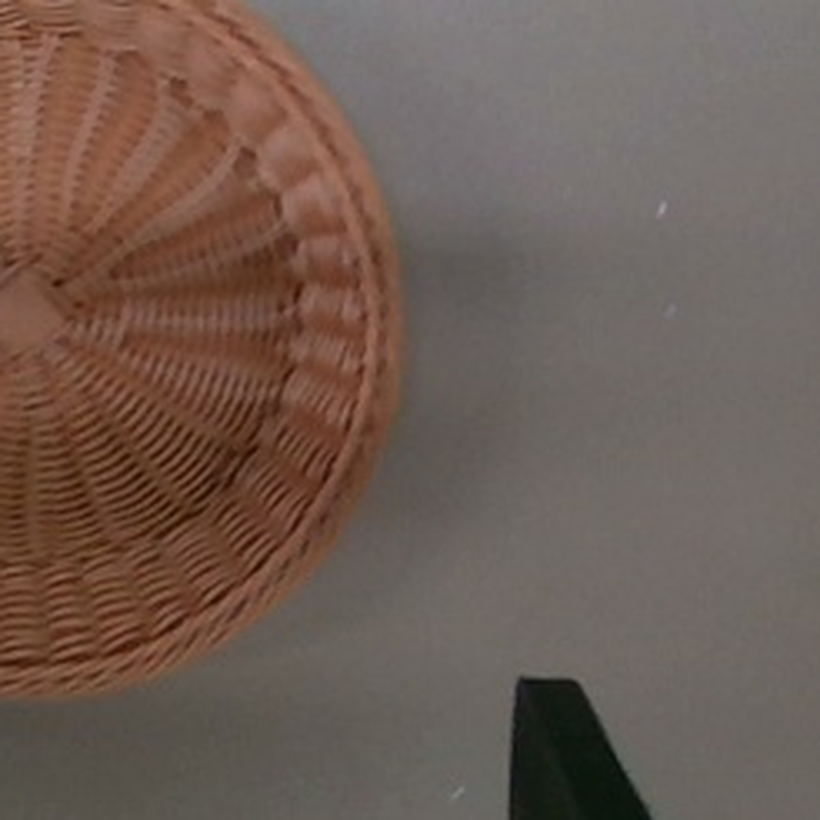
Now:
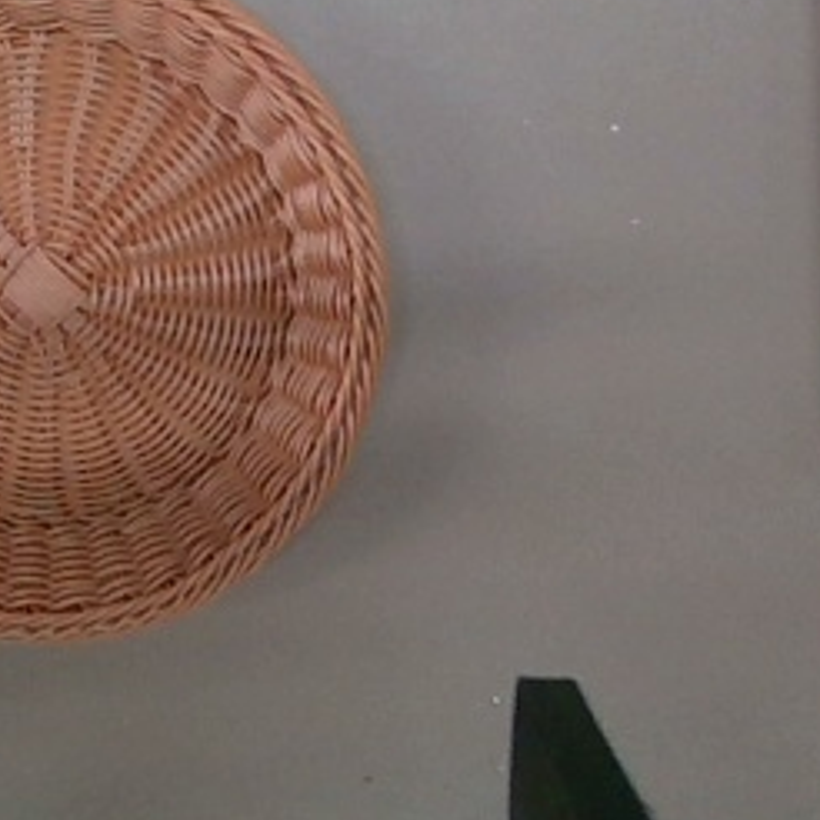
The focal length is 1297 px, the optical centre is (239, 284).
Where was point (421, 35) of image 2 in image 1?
[467, 84]
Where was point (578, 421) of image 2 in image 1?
[581, 513]
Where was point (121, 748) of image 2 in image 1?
[54, 800]
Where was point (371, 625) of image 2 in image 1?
[335, 701]
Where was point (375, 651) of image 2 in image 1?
[335, 729]
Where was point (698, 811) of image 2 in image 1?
out of view
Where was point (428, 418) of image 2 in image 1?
[423, 492]
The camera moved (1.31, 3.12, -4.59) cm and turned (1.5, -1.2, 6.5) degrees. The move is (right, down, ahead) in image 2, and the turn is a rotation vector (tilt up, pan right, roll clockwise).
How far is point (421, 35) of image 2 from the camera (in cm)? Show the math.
Match in image 1: (467, 84)
Lens distortion: small
Without the rotation = (467, 84) rotated by (-1.5, 1.2, -6.5) degrees = (472, 92)
Disparity in y = 92 − 35 = 57 px
Pixels from centre = 92 − 284 = -192 px
Depth = (focal length × move down − pixels from centre × move ahead) ÷ disparity = (1297 × 3.12 − (-192) × (-4.59)) ÷ 57 = (4046.64 − 881.28) ÷ 57 = 3165.36 ÷ 57 = 55.5 cm
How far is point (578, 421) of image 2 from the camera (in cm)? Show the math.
Match in image 1: (581, 513)
Lens distortion: small
Without the rotation = (581, 513) rotated by (-1.5, 1.2, -6.5) degrees = (638, 507)
Disparity in y = 507 − 421 = 86 px
Pixels from centre = 507 − 284 = 223 px
Depth = (focal length × move down − pixels from centre × move ahead) ÷ disparity = (1297 × 3.12 − 223 × (-4.59)) ÷ 86 = (4046.64 − (-1023.57)) ÷ 86 = 5070.21 ÷ 86 = 59.0 cm
